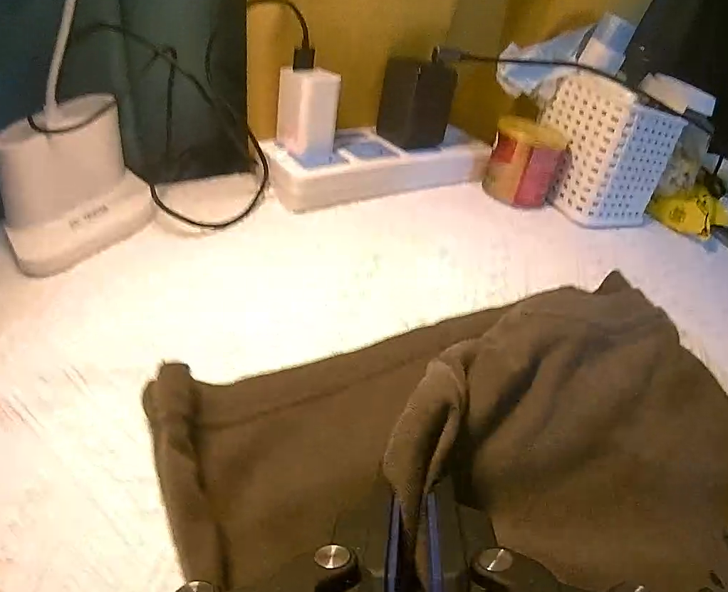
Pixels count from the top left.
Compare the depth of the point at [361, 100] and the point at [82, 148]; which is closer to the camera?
the point at [82, 148]
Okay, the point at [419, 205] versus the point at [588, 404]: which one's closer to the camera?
the point at [588, 404]
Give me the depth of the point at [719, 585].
10.2 cm
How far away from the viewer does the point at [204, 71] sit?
26.7 cm
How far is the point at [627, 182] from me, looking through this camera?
30.5 cm
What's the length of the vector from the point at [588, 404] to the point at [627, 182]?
24.0 cm
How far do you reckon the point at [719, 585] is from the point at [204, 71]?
41.1 cm
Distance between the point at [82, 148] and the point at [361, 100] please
20.7 cm
